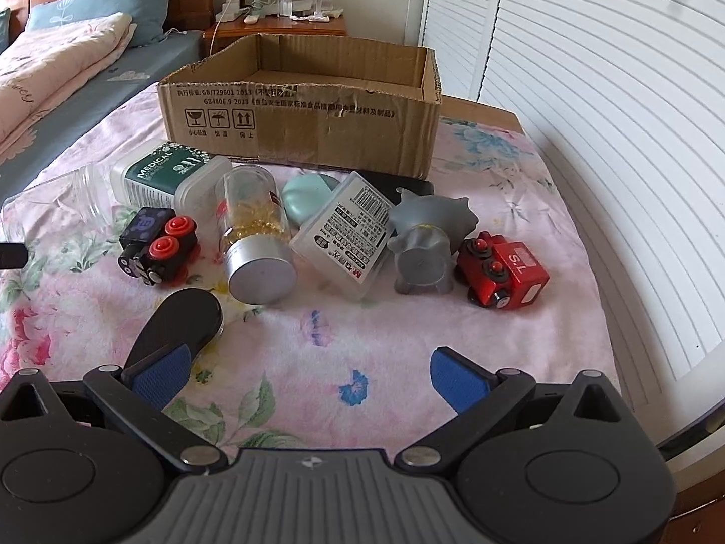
(1) How far does the grey toy at (431, 226) sit from the silver cap at (258, 266)?
[1] 10.6 cm
[2] 17.1 cm
Solution: 1
(2) Quick check: the silver cap wider than 9.1 cm?
[1] Yes
[2] No
Solution: 2
(3) Distance of the grey toy from the lens?
[1] 21.9 cm
[2] 13.8 cm
Solution: 1
(4) Could you check which is nearer to the camera, the red toy car at (501, 271) or the cardboard box at (325, 101)?
[1] the red toy car
[2] the cardboard box
Solution: 1
